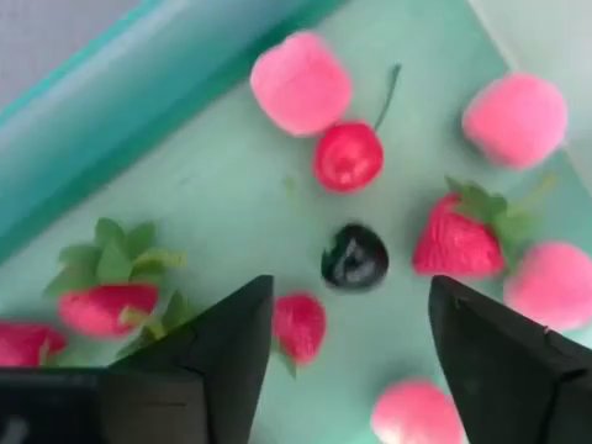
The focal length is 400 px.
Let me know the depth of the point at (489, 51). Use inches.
6.1 inches

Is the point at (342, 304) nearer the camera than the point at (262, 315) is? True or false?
False

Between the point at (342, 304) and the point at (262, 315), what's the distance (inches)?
2.7 inches

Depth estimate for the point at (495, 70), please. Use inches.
6.2 inches

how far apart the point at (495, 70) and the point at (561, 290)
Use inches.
3.5 inches

